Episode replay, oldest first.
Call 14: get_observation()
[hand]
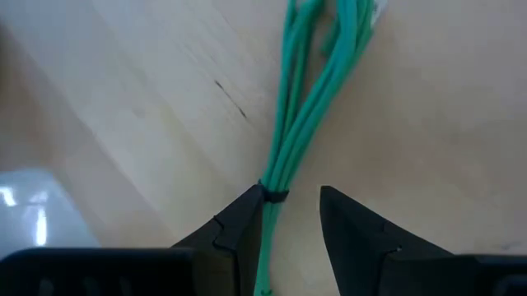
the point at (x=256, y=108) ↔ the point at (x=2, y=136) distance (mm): 165
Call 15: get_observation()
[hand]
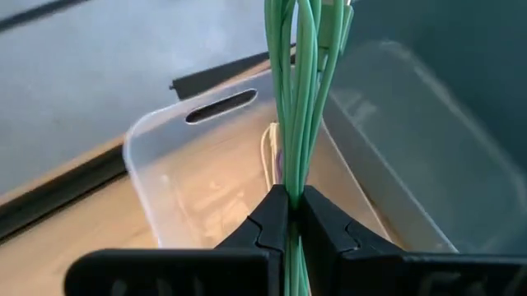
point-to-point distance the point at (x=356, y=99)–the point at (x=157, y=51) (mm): 1185
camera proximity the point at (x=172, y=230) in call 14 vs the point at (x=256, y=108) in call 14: point at (x=256, y=108) in call 14
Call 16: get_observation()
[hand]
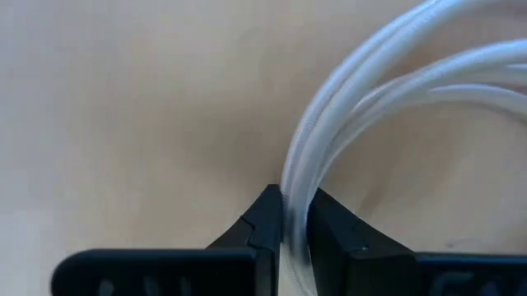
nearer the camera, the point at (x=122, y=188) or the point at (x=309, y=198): point at (x=309, y=198)
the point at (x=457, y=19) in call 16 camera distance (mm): 93
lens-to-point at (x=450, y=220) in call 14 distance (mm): 112
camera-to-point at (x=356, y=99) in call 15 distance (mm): 286
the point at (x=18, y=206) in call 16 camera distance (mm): 126
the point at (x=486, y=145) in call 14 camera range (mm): 103
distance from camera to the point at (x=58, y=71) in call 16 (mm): 106
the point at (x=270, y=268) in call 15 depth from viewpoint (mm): 35
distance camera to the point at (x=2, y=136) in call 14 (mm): 164
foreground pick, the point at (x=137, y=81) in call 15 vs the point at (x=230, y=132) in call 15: point at (x=230, y=132) in call 15
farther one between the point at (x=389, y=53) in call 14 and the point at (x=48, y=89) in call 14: point at (x=48, y=89) in call 14
